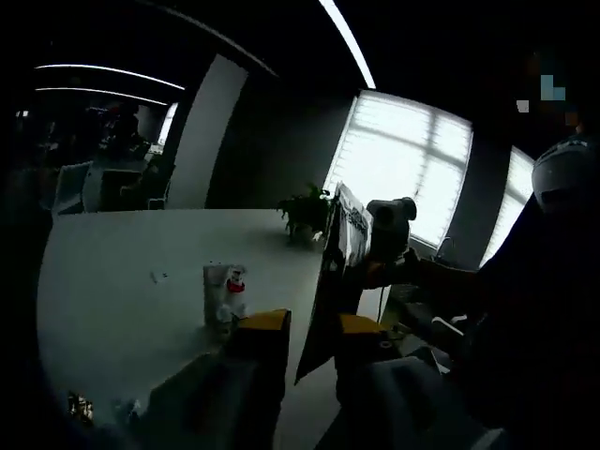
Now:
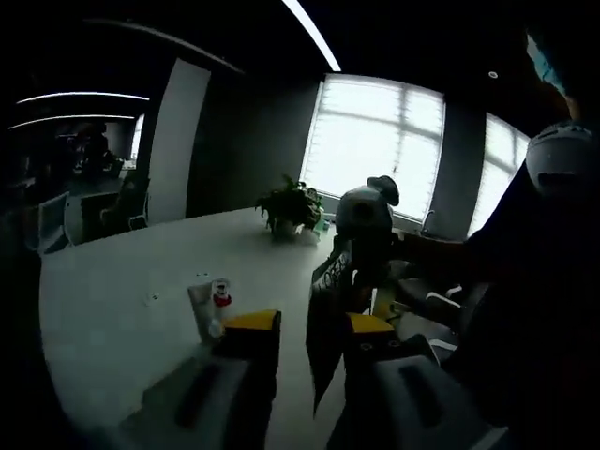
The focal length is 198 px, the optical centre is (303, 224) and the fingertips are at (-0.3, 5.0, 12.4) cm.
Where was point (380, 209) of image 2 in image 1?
[399, 215]
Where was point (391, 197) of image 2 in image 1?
[410, 212]
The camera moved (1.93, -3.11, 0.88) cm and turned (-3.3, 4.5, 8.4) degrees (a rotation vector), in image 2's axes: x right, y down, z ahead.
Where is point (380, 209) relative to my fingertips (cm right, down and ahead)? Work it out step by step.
Same point in image 1: (399, 215)
Lens distortion: too large to triangulate
Estimated depth ≈ 23.2 cm
Right of the camera ≈ 9.5 cm
Down from the camera ≈ -1.9 cm
Offset = (right, down, depth) - fingertips = (9.5, -1.9, 23.2) - (-0.3, 5.0, 12.4) = (9.8, -6.9, 10.8) cm
Would the fingertips close on that exact spot? no
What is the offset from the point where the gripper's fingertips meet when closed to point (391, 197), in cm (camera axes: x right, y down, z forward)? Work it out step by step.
Same point in image 1: (410, 212)
Lens distortion: too large to triangulate
Estimated depth ≈ 24.4 cm
Right of the camera ≈ 11.7 cm
Down from the camera ≈ -3.7 cm
Offset = (right, down, depth) - fingertips = (11.7, -3.7, 24.4) - (-0.3, 5.0, 12.4) = (12.0, -8.7, 12.0) cm
Would the fingertips close on that exact spot? no
